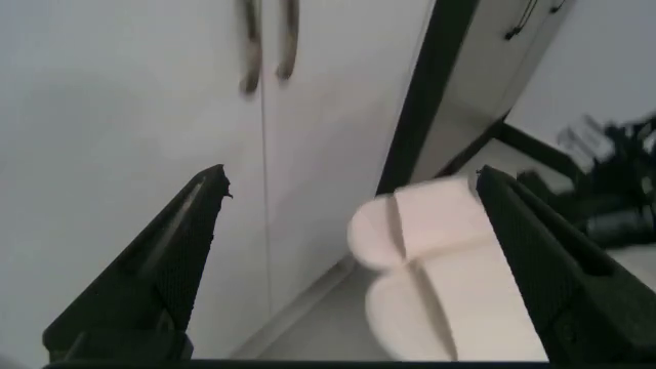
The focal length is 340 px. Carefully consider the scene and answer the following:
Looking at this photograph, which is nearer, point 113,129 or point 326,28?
point 113,129

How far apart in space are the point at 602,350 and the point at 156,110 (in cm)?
17.3

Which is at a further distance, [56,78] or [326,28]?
[326,28]

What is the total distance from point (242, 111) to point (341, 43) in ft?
0.305

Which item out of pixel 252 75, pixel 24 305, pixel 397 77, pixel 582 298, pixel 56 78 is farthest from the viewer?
pixel 397 77

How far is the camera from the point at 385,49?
276 millimetres

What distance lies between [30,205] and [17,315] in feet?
0.173

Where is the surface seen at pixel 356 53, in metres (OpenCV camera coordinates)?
(0.025, -0.102, 0.249)

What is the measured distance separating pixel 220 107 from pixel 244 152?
0.035 meters

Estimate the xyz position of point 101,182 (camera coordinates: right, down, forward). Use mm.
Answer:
(-97, -3, 146)

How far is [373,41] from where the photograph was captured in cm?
25.9

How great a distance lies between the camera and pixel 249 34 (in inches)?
6.82

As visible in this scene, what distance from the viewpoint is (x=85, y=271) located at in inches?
6.19

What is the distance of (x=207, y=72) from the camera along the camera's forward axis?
0.163 m

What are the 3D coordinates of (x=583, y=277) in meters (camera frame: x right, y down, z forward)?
(0.060, 0.020, 0.075)

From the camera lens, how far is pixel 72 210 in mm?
141

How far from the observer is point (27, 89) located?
0.374ft

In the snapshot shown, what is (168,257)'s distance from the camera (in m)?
0.082

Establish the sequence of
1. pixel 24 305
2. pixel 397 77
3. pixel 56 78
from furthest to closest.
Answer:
pixel 397 77, pixel 24 305, pixel 56 78

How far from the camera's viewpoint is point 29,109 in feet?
0.382

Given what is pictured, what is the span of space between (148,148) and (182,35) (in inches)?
2.12

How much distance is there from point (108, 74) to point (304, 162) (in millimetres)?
149

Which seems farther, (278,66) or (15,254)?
(278,66)
